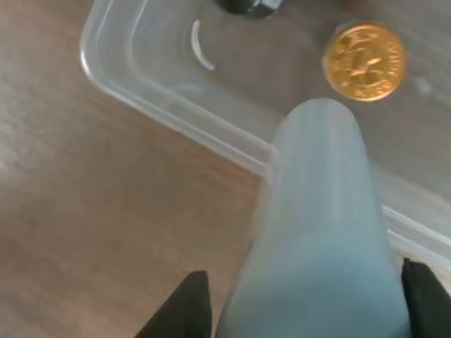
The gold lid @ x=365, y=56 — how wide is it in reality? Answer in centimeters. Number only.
4.0
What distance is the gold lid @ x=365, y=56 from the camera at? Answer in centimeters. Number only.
25.7
